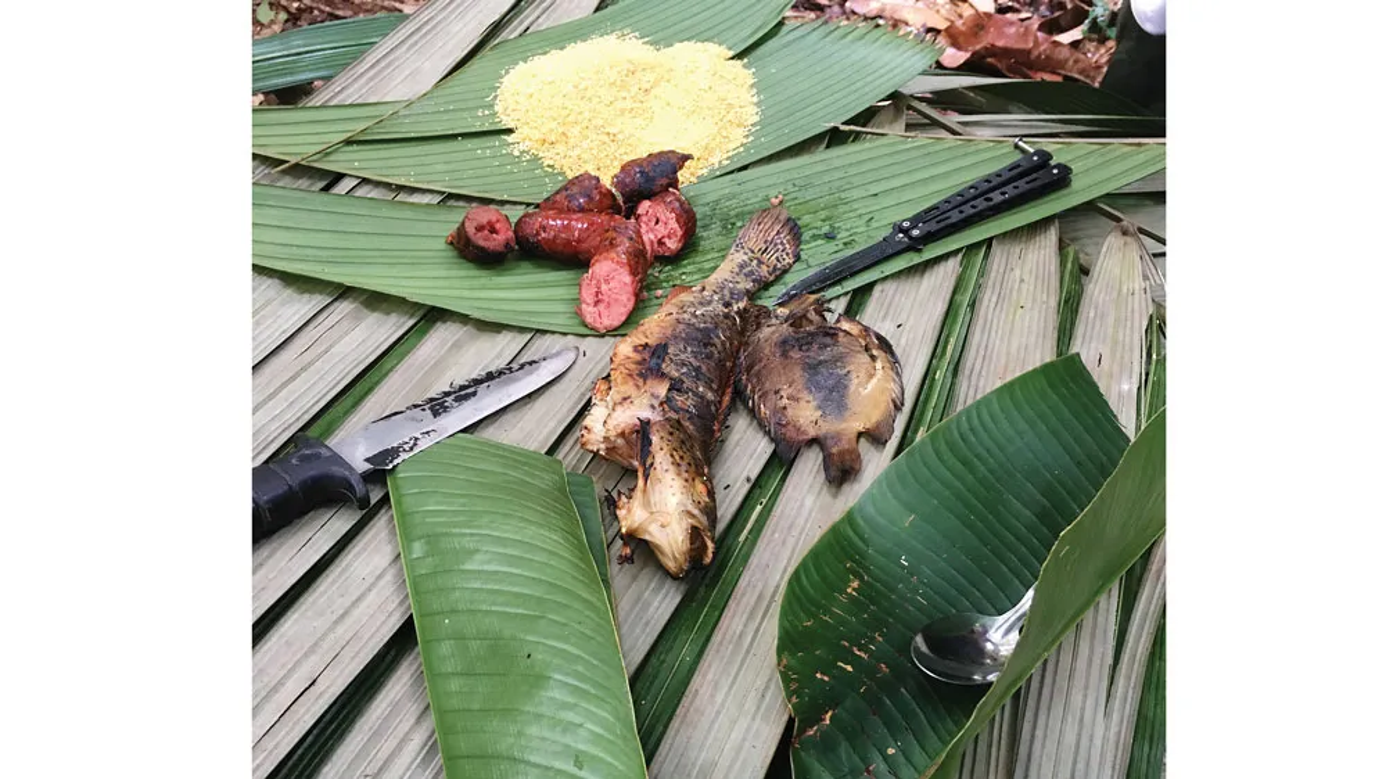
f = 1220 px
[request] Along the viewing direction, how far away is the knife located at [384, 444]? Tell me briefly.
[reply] That's 27.4 inches.
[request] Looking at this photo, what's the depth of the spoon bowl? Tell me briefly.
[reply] It's 23.3 inches away.
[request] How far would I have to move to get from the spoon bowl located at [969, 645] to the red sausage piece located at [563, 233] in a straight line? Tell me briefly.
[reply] I'd say 16.3 inches.
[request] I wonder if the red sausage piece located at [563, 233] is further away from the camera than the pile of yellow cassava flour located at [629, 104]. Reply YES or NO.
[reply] NO
